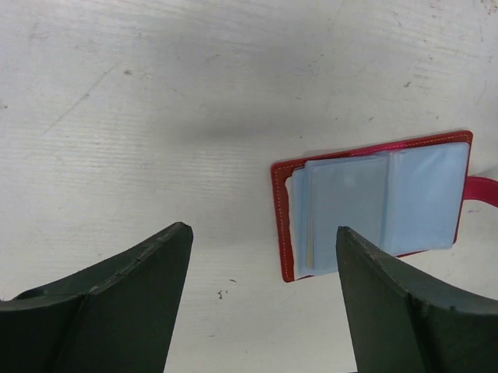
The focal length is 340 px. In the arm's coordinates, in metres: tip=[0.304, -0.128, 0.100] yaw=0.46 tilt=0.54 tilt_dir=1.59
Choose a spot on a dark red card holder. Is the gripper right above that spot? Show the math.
Dark red card holder: at (487, 190)
Where the gripper would land: (233, 165)
Error right in the image ≈ 0.208 m
Error up in the image ≈ -0.034 m
Image right, in the arm's axes = (cos(yaw), sin(yaw)) = (cos(0.46), sin(0.46)) = (0.896, 0.444)
Image up, in the arm's axes = (-sin(yaw), cos(yaw)) = (-0.444, 0.896)
Move = error right * image right + error up * image up = 0.208 * (0.896, 0.444) + (-0.034) * (-0.444, 0.896) = (0.201, 0.062) m
Goal = tip + move = (0.304, -0.128) + (0.201, 0.062) = (0.505, -0.066) m
Length of the move = sqrt(0.201^2 + 0.062^2) = 0.210 m
Lined up (within 0.02 m)? 0.210 >= 0.02, so no
